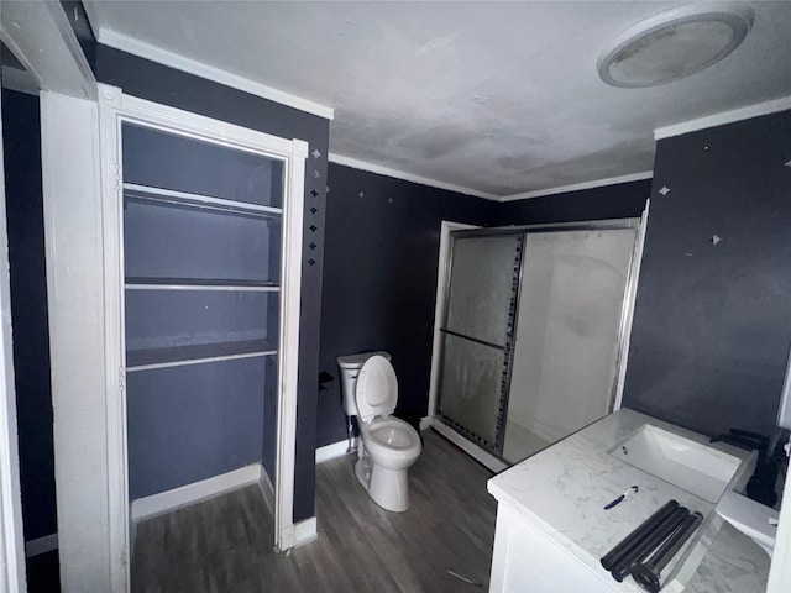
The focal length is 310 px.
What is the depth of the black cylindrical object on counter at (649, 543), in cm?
82.3
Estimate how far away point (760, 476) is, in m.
1.059
